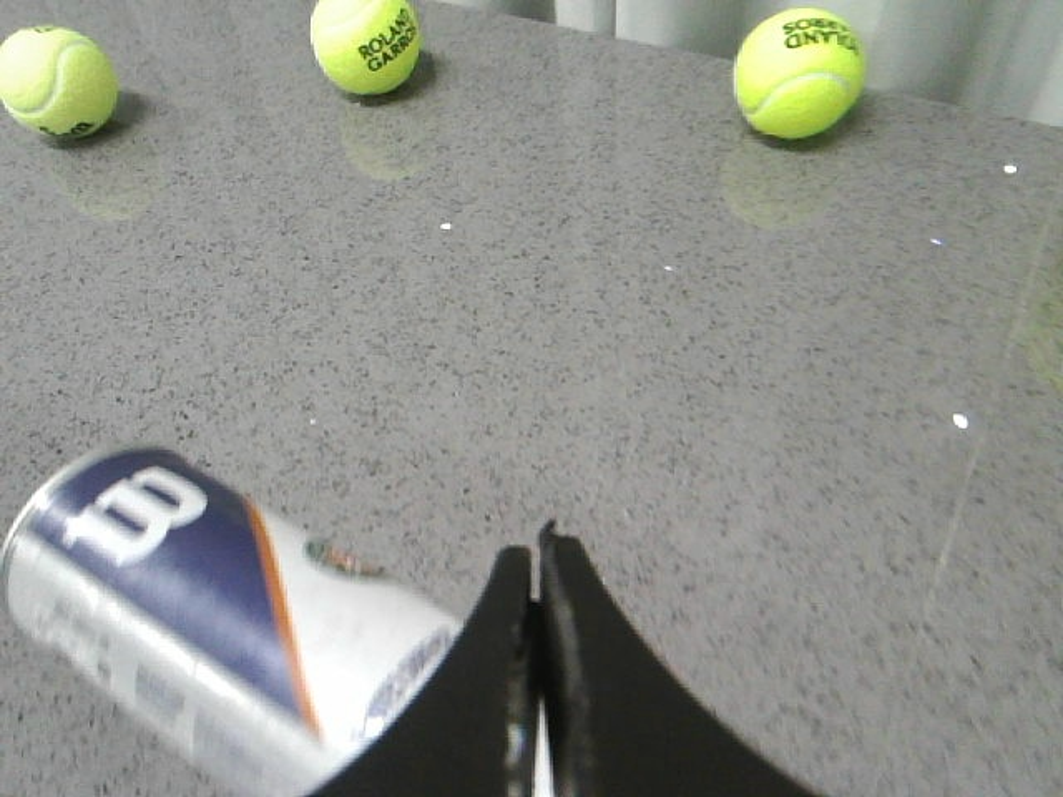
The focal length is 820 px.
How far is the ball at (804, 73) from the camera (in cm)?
42.9
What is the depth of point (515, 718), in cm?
7.4
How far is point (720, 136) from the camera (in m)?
0.487
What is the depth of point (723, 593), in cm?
30.0
